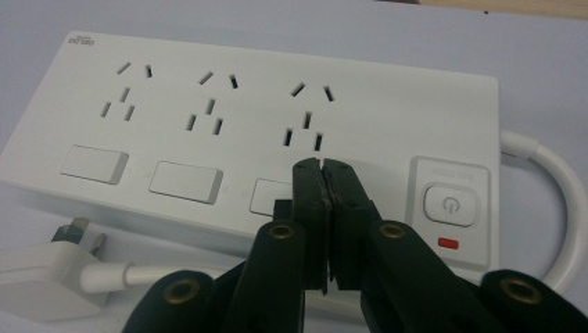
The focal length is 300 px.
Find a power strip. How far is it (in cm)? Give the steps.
Position in the image: (168, 128)
Endpoints: (26, 114), (497, 180)
Size in the image = sqrt((497 - 26)^2 + (180 - 114)^2) = 476 px
Physical size: about 20.8 cm
Distance from the camera = focal length * physical size / size in the image = 300 * 20.8 / 476 = 13.1 cm
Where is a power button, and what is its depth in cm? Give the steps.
Position in the image: (450, 201)
Endpoints: (425, 202), (477, 208)
Size in the image = sqrt((477 - 425)^2 + (208 - 202)^2) = 52 px
Physical size: about 1.8 cm
Distance from the camera = focal length * physical size / size in the image = 300 * 1.8 / 52 = 10.4 cm
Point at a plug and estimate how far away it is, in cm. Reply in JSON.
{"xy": [43, 294], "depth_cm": 11.1}
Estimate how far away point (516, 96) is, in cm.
14.8
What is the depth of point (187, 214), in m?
0.12
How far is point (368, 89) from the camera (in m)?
0.13
